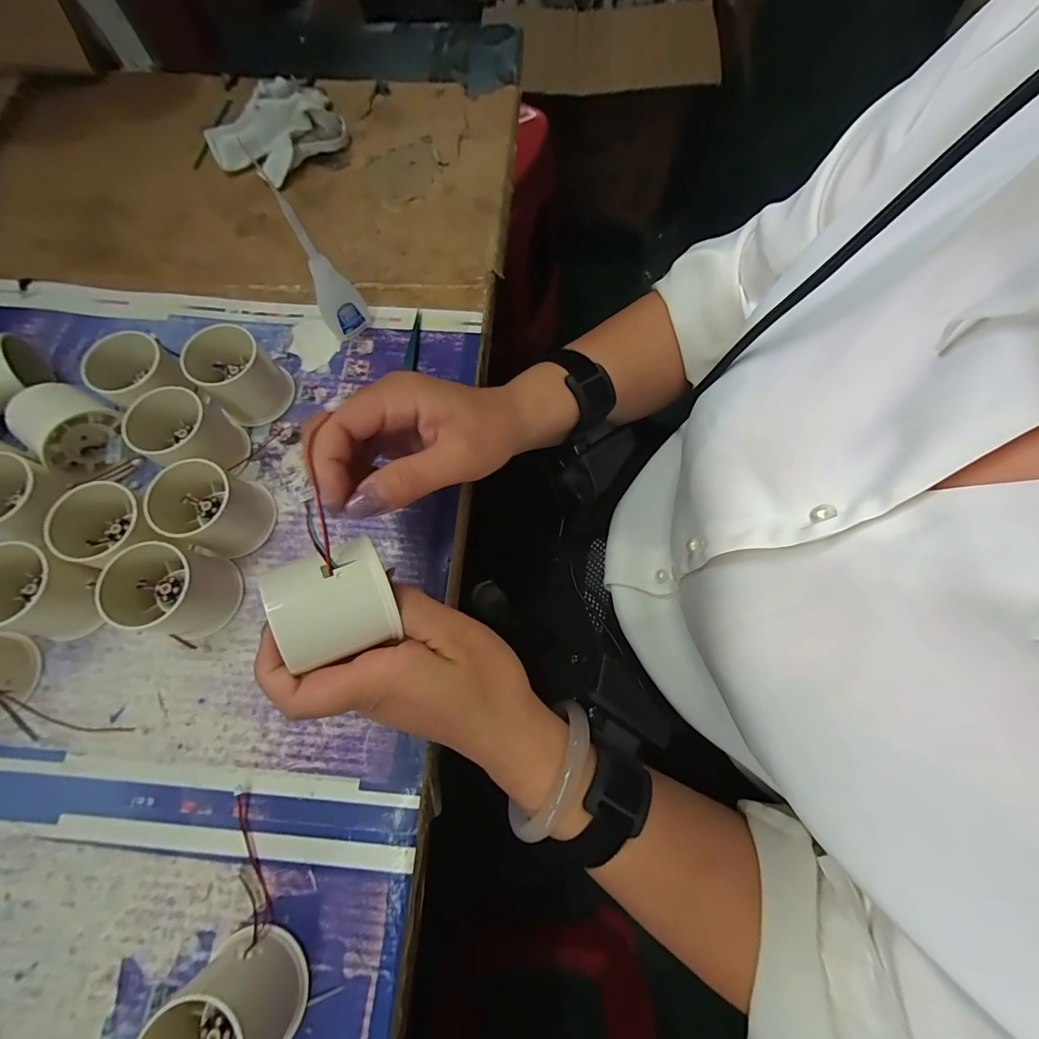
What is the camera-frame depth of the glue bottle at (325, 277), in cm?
31.0
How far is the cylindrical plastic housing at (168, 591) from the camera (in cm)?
27.5
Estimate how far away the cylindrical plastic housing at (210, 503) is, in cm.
29.3
